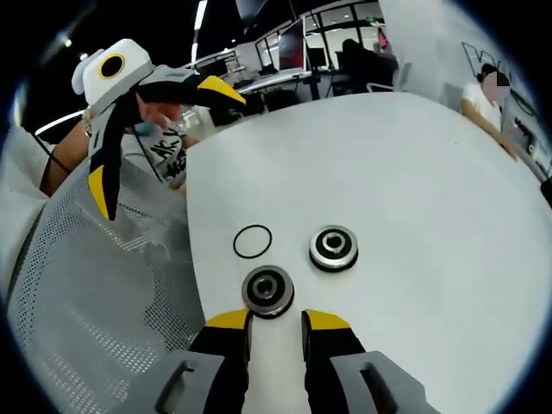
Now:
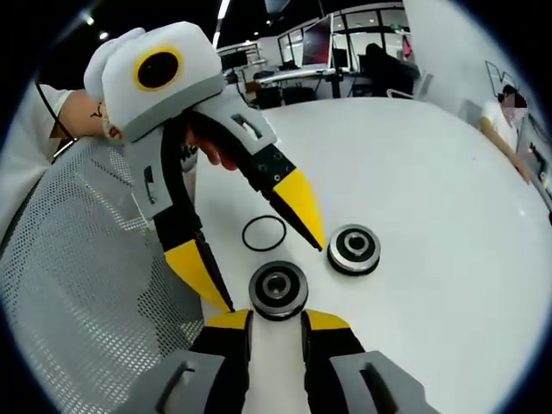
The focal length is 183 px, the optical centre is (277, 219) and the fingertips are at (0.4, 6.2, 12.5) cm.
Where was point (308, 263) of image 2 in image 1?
[292, 264]
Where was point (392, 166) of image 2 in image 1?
[369, 162]
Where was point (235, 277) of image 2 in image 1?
[229, 282]
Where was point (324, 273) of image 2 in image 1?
[308, 272]
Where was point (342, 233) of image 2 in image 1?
[321, 234]
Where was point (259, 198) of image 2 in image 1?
[245, 208]
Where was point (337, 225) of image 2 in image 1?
[316, 227]
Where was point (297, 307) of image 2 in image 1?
[286, 305]
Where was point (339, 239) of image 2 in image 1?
[318, 240]
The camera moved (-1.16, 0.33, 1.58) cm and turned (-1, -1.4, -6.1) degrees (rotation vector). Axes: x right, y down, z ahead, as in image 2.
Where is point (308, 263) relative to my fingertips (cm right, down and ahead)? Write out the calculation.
Same point in image 1: (292, 264)
Lens distortion: too large to triangulate
Estimated depth ≈ 14.6 cm
Right of the camera = (x - centre x) × depth / focal length = (308 - 277) × 14.6 / 183 = 2.5 cm
Down from the camera = (y - centre y) × depth / focal length = (263 - 219) × 14.6 / 183 = 3.5 cm
From the fingertips = (right, down, depth) - fingertips = (2.5, 3.5, 14.6) - (0.4, 6.2, 12.5) = (2.1, -2.7, 2.1) cm
Would the fingertips close on that exact spot? no
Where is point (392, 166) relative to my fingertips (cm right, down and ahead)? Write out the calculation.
Same point in image 1: (369, 162)
Lens distortion: too large to triangulate
Estimated depth ≈ 20.9 cm
Right of the camera ≈ 15.7 cm
Down from the camera ≈ -7.3 cm
From the fingertips = (right, down, depth) - fingertips = (15.7, -7.3, 20.9) - (0.4, 6.2, 12.5) = (15.3, -13.5, 8.4) cm
Would the fingertips close on that exact spot? no
